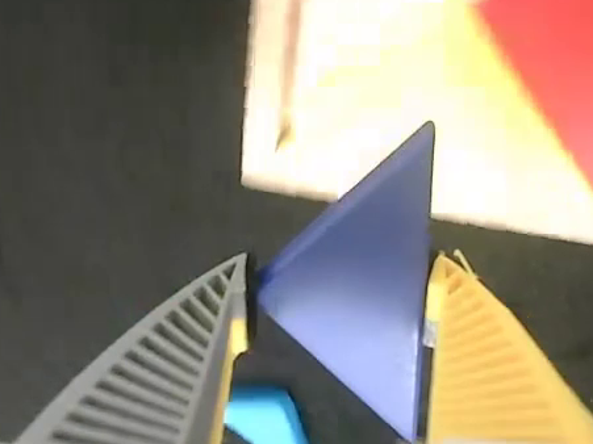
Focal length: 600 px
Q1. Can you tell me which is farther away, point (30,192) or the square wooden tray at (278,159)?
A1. point (30,192)

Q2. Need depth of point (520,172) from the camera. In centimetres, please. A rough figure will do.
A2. 17

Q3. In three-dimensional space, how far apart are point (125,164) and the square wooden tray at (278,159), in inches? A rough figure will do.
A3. 2

